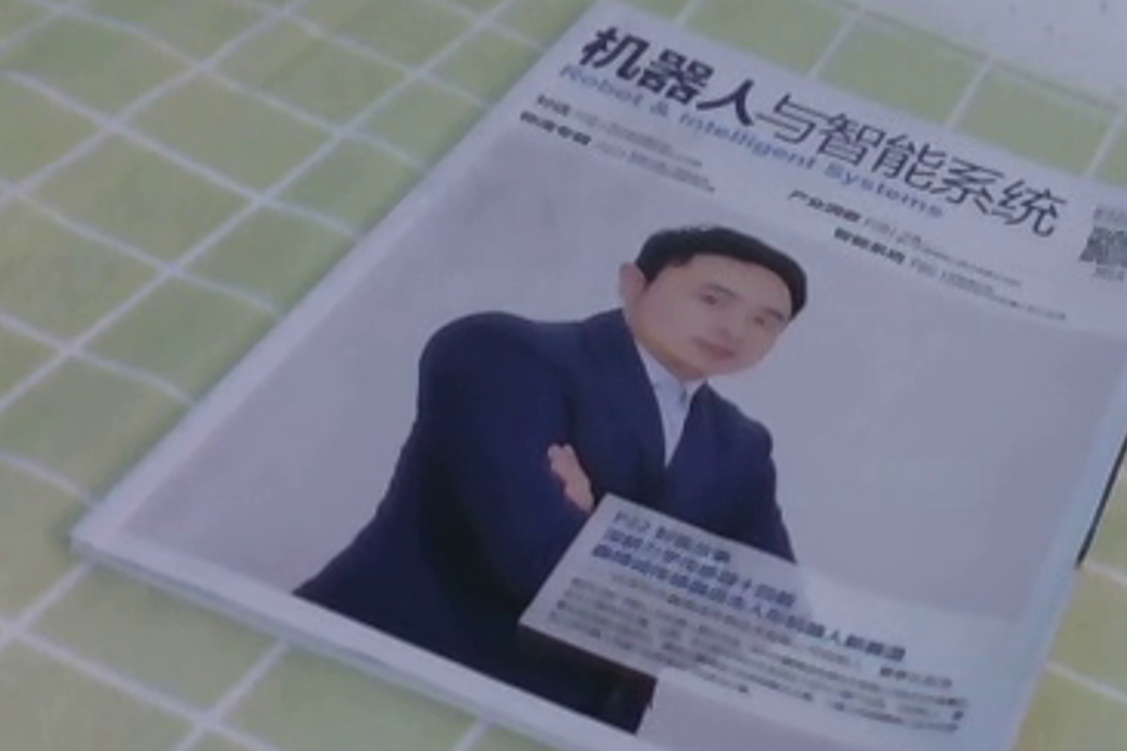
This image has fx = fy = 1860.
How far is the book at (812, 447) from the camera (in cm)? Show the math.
True span ≈ 21.2 cm
Edge pixels: (339, 261), (1081, 553)
Apparent span = √((1081 − 339)² + (553 − 261)²) = 797 px
Depth = focal length × true span / apparent span = 1860 × 21.2 / 797 = 49.5 cm
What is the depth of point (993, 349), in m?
0.533
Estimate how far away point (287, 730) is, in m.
0.402
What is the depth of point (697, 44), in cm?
60.0
